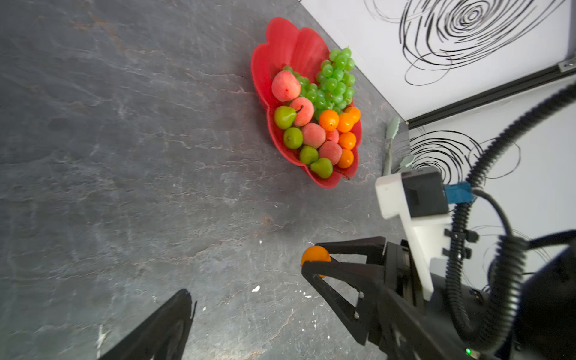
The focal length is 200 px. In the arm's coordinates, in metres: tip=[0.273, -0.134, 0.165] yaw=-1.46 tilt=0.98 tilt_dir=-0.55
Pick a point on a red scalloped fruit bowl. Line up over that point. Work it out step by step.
Red scalloped fruit bowl: at (289, 40)
Spot straight below the gripper: (184, 264)
Gap right in the picture ≈ 0.108 m
Gap up in the picture ≈ 0.307 m
Picture right, in the arm's axes = (cos(yaw), sin(yaw)) = (cos(-1.46), sin(-1.46)) = (0.111, -0.994)
Picture up, in the arm's axes = (-sin(yaw), cos(yaw)) = (0.994, 0.111)
Move = gap right * picture right + gap up * picture up = 0.108 * (0.111, -0.994) + 0.307 * (0.994, 0.111) = (0.317, -0.073) m
New position = tip + move = (0.273, -0.134) + (0.317, -0.073) = (0.590, -0.207) m
Distance to move = sqrt(0.317^2 + (-0.073)^2) = 0.325 m
Lined up before the move (within 0.02 m)? 0.325 >= 0.02, so no
